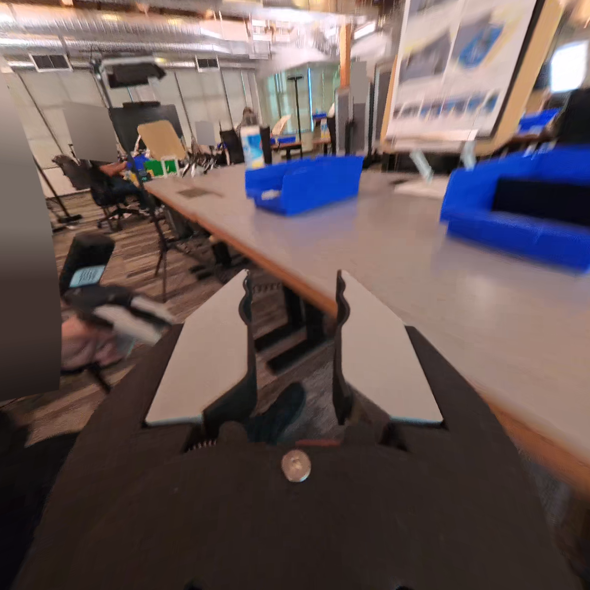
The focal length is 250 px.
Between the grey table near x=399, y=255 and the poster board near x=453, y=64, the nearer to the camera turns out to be the grey table.
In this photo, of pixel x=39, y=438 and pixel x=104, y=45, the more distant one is pixel x=104, y=45.
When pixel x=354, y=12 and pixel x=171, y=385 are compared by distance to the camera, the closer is pixel x=171, y=385.
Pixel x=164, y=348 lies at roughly 8.2 centimeters from the camera.
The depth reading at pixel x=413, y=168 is 213.1 centimeters.
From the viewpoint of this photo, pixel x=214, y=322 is 9.3 centimeters away.
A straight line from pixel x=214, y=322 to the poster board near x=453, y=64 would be 77.2 centimeters long.
